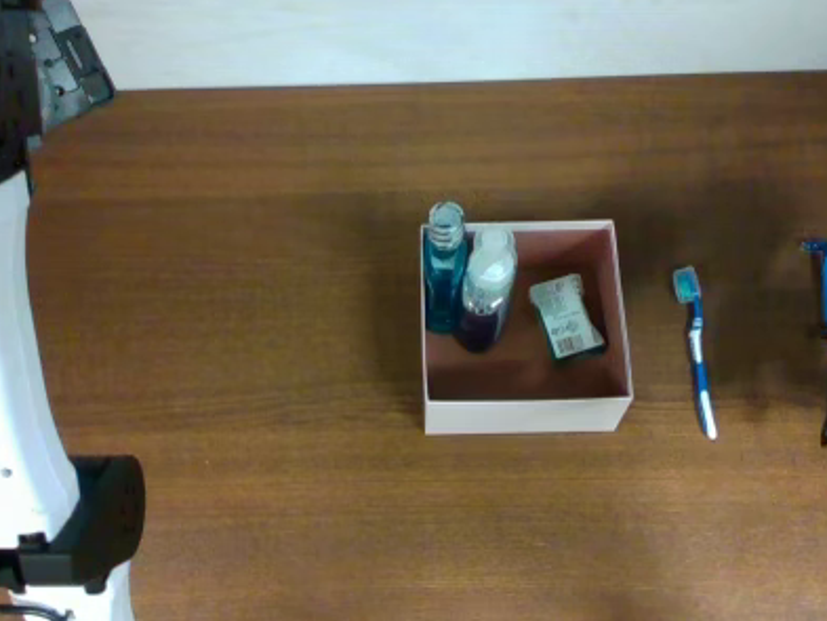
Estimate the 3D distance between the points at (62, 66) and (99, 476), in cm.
24.4
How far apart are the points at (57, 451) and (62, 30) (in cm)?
26.7
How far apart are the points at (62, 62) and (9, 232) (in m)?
0.182
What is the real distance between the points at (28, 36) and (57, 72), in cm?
11.0
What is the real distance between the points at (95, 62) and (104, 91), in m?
0.018
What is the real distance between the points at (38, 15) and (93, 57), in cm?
4.3
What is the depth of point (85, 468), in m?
0.552
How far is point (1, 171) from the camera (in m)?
0.422
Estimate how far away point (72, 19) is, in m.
0.590
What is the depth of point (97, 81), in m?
0.599
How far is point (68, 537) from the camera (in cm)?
48.7
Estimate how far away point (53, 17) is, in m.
0.585
